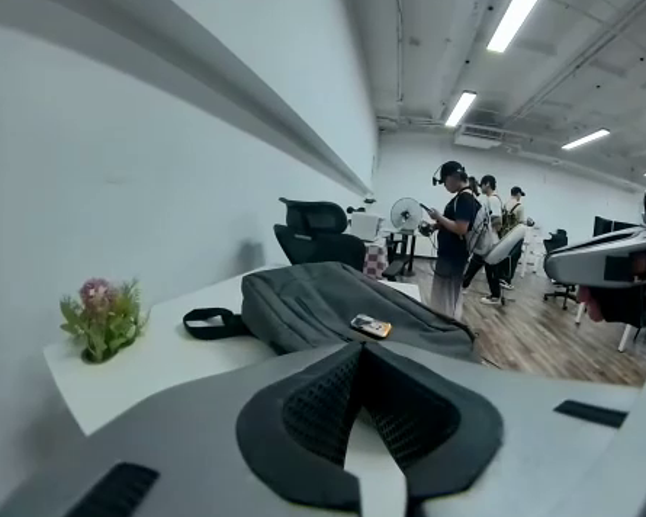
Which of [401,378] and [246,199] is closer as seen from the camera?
[401,378]

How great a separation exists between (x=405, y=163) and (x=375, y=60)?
2.410 metres

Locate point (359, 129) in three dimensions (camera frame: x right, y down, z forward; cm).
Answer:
(42.8, -164.8, 249.2)

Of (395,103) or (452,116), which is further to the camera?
(395,103)

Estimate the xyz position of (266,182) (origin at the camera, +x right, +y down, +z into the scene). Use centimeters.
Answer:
(-31.4, -40.6, 114.4)

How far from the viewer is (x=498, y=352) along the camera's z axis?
1.384 m

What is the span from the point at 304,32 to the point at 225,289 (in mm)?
1294

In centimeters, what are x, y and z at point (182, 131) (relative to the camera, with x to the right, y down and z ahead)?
(-47.5, -39.6, 60.2)

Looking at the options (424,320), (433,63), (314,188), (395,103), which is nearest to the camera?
(424,320)

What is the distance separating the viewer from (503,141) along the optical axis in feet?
10.718

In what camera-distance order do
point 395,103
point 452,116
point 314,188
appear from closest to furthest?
point 314,188 → point 452,116 → point 395,103

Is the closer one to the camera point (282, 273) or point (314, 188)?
point (282, 273)

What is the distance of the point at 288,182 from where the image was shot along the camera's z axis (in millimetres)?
1369

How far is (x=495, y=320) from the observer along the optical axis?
1.888 m

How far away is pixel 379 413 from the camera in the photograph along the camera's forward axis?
0.093 meters

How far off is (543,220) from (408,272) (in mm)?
3523

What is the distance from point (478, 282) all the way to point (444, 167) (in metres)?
2.556

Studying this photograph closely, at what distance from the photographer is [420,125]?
3905mm

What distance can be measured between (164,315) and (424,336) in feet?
1.758

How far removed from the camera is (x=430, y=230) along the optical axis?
1711 millimetres

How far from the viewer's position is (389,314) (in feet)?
1.407

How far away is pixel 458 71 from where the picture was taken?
2.191 meters

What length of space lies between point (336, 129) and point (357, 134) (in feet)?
3.257
